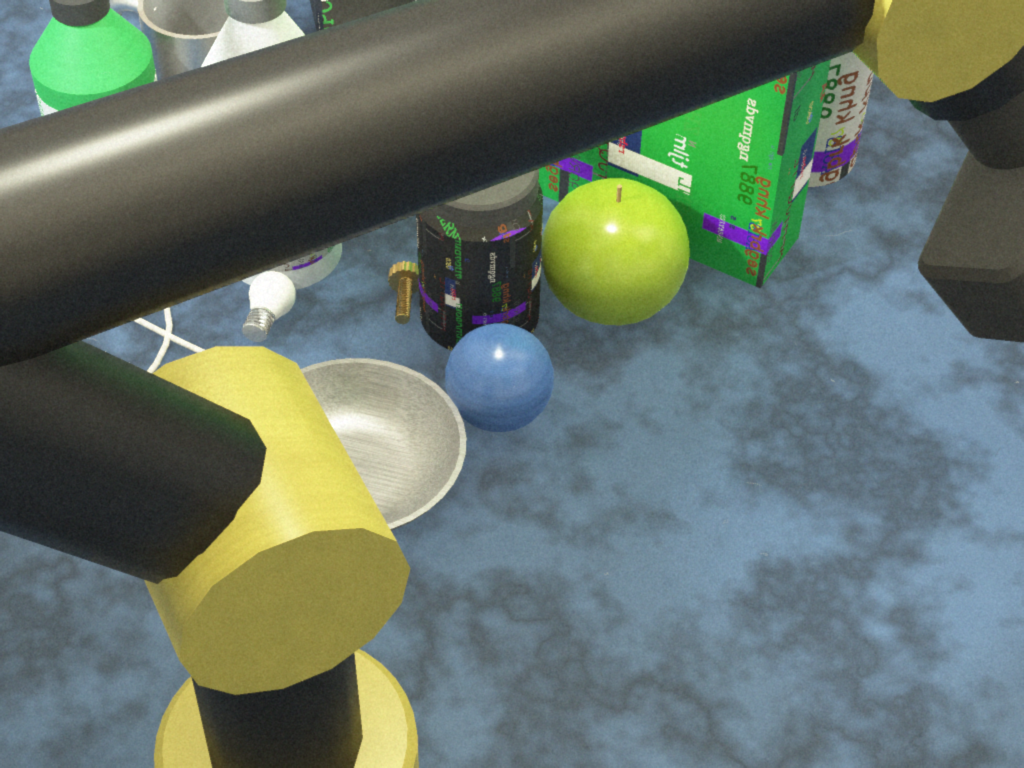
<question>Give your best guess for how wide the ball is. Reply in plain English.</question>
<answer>A grasp on the ball requires a jaw opening of about 5.3 centimeters.</answer>
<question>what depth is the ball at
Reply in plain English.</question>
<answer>Measured from the camera, the ball is 86.4 centimeters away.</answer>
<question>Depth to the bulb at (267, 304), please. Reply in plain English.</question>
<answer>From where the picture was taken, the bulb at (267, 304) is about 93.5 centimeters away.</answer>
